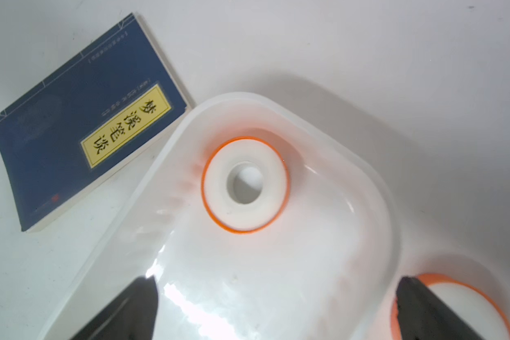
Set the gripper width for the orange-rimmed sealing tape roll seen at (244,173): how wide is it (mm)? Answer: 71
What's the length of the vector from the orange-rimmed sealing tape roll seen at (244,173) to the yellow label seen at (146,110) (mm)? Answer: 113
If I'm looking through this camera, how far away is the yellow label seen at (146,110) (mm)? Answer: 266
